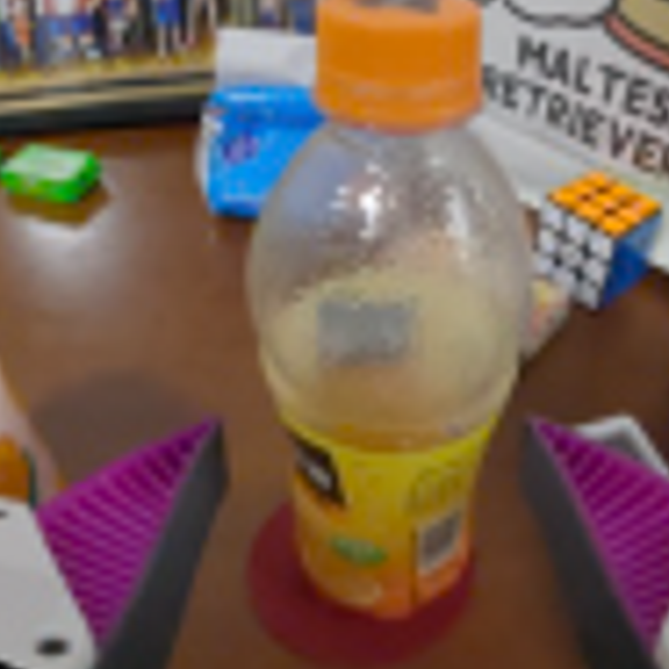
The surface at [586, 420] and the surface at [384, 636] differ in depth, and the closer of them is the surface at [384, 636].
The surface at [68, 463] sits 28.6 cm from the camera.
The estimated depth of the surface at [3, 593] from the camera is 8.0 cm.
